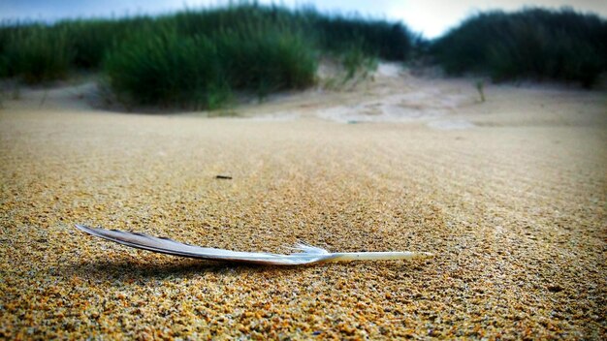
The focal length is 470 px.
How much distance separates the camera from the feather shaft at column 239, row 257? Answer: About 17.2 cm
